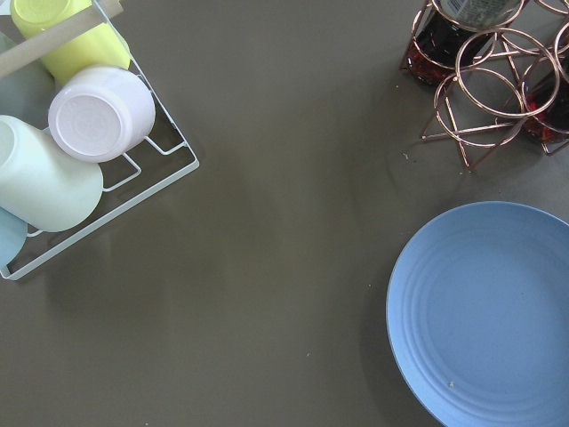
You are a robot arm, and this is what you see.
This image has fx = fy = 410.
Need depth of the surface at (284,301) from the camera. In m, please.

0.414

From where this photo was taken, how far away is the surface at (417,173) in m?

0.447

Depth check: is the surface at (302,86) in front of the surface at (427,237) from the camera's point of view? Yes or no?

No

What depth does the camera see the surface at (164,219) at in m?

0.439

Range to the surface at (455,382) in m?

0.387

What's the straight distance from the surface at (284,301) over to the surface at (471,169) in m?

0.246

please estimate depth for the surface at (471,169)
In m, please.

0.446

